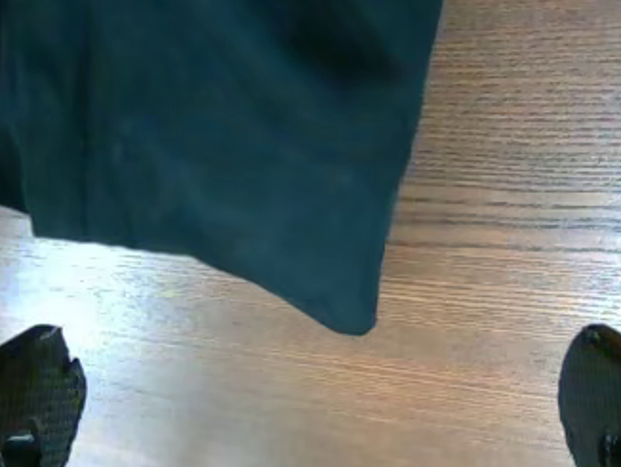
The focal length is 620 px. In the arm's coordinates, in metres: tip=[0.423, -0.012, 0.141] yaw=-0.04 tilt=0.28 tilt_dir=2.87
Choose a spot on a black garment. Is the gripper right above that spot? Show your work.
Black garment: pixel (130, 81)
Going straight down, the gripper lands at: (431, 161)
Gap right in the picture ≈ -0.116 m
Gap up in the picture ≈ 0.027 m
Picture right, in the arm's axes = (cos(yaw), sin(yaw)) = (cos(-0.04), sin(-0.04)) = (0.999, -0.040)
Picture up, in the arm's axes = (-sin(yaw), cos(yaw)) = (0.040, 0.999)
Move = gap right × picture right + gap up × picture up = -0.116 × (0.999, -0.040) + 0.027 × (0.040, 0.999) = (-0.115, 0.032) m
Target = tip + move = (0.423, -0.012) + (-0.115, 0.032) = (0.308, 0.020) m
Distance to move = √((-0.115)² + 0.032²) = 0.119 m
Lined up (within 0.02 m)? 0.119 ≥ 0.02, so no
